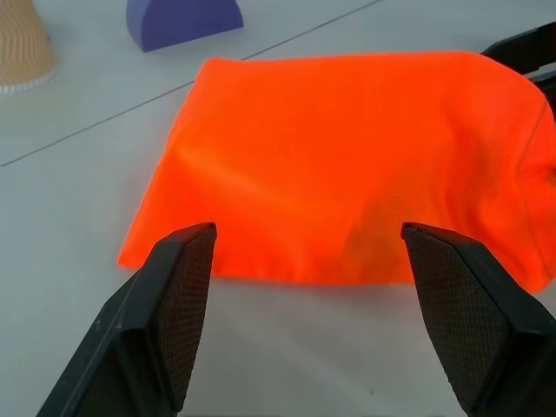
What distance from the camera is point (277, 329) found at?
12.8 centimetres

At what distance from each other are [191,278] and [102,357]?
0.026 metres

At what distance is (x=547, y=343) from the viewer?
0.056 meters

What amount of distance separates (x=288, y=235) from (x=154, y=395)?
0.271ft

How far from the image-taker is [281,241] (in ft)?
0.459

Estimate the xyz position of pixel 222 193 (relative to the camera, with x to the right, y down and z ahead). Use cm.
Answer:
(-2.5, -0.7, 15.4)

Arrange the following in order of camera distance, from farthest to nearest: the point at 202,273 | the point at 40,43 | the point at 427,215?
the point at 40,43 → the point at 427,215 → the point at 202,273

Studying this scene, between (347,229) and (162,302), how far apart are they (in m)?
0.080

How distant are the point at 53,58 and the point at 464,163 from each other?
0.328 metres

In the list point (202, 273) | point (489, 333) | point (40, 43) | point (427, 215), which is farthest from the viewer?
point (40, 43)

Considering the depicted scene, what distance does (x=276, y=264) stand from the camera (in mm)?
141

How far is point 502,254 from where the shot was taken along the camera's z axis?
0.121 metres

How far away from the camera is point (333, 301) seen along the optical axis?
0.135 m

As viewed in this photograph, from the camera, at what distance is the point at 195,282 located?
82 mm

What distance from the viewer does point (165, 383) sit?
0.064 meters

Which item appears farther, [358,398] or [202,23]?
[202,23]

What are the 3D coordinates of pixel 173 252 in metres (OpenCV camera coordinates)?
(-0.023, 0.009, 0.075)

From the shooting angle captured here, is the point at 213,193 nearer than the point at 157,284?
No

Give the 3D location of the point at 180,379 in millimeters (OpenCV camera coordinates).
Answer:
(-20, 35, 70)

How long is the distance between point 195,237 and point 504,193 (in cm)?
11.2

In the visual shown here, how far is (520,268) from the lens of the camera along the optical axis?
0.119 metres
